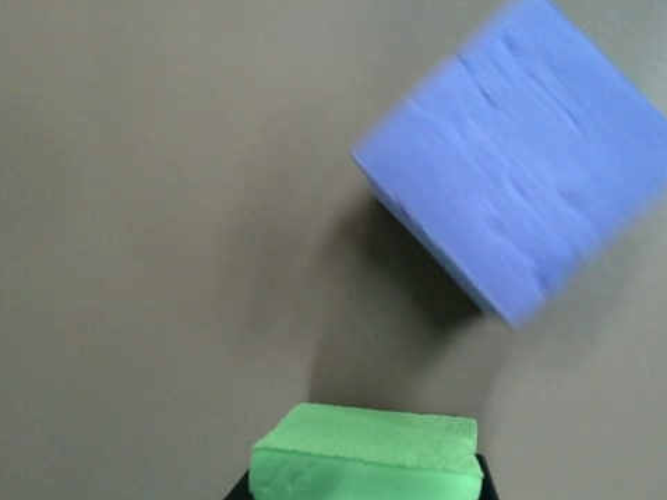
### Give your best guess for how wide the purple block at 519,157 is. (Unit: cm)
About 6.1 cm.

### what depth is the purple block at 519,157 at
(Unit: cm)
Close to 13.1 cm.

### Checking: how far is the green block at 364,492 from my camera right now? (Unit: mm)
The depth is 128 mm.

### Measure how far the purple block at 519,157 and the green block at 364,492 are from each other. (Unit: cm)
About 8.9 cm.

